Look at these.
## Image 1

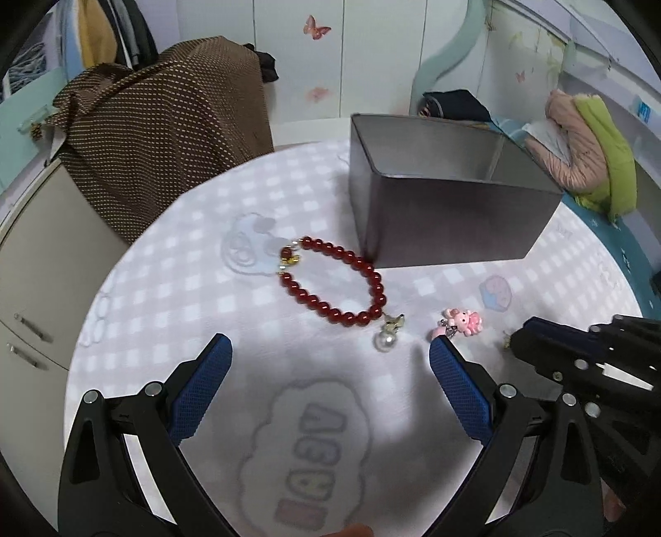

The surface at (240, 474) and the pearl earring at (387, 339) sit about 10.5 cm from each other.
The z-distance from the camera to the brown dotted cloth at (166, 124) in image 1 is 38.1 cm.
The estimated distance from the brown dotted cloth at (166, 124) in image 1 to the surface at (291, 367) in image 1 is 53.7 cm.
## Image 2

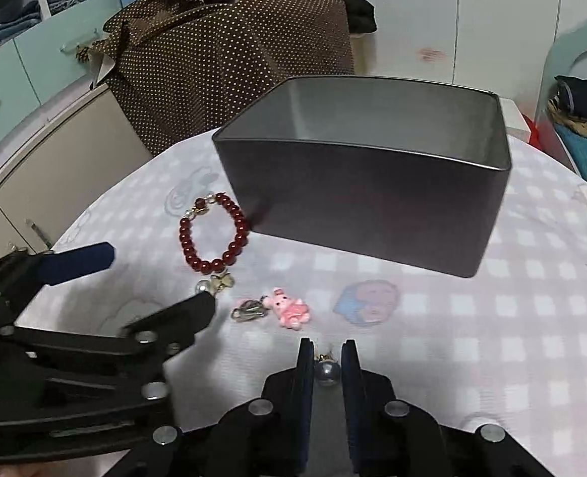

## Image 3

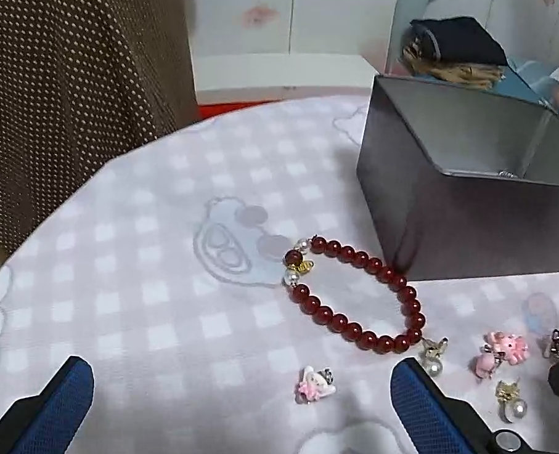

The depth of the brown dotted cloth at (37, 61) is 42.2 cm.
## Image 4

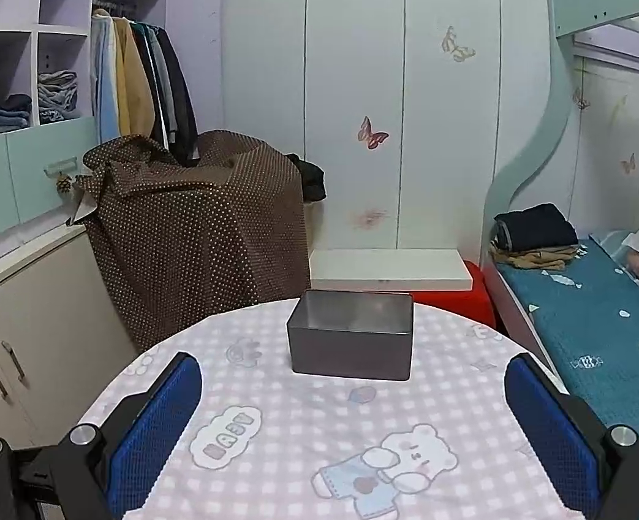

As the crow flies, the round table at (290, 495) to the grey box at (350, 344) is 18.1 cm.
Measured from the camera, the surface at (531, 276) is 119.9 cm away.
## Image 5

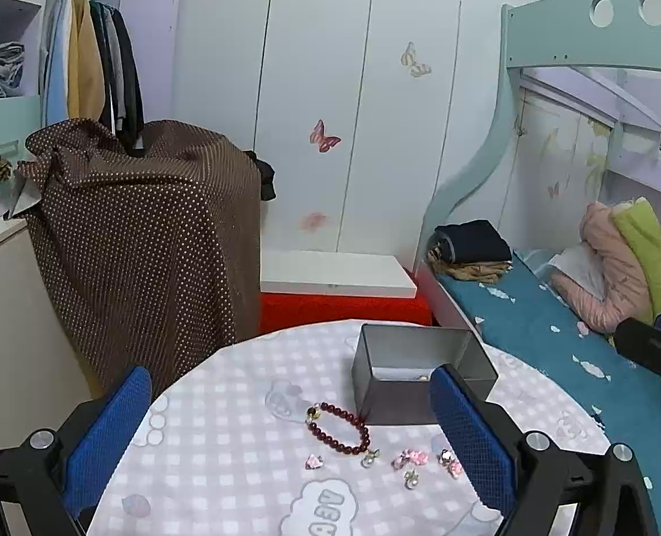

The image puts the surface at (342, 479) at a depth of 27.7 cm.
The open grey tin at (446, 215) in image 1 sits 12.6 cm from the camera.
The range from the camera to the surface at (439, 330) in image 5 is 40.2 cm.
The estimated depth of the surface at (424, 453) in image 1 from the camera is 9.1 cm.
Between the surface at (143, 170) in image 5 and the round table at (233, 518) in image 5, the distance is 64.7 cm.
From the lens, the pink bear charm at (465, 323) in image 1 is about 12.8 cm away.
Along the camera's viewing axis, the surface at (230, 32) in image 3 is 115.3 cm out.
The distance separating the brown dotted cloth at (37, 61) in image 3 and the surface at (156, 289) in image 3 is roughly 46.3 cm.
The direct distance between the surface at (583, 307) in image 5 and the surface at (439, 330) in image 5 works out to 117.6 cm.
